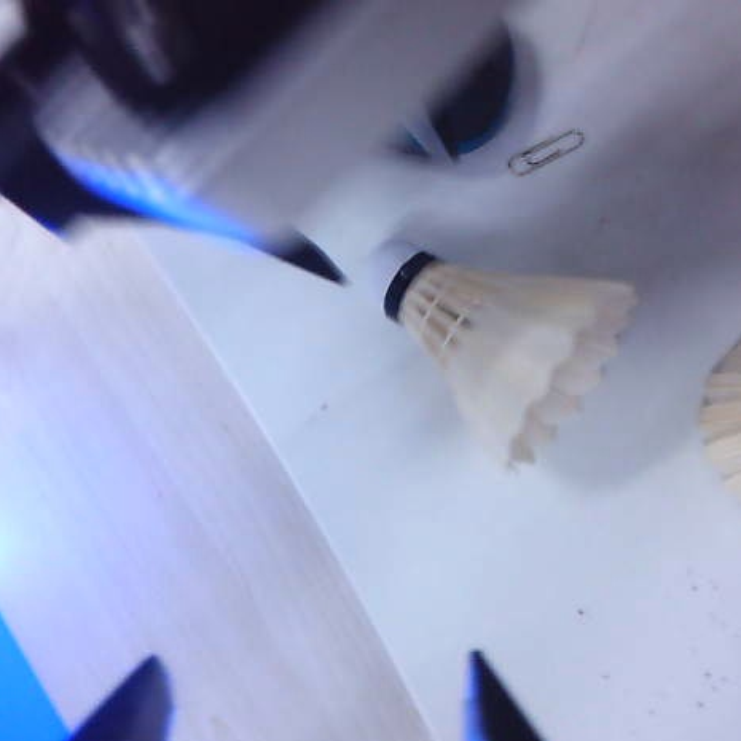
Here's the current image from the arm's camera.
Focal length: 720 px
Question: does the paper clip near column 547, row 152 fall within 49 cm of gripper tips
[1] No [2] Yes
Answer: 2

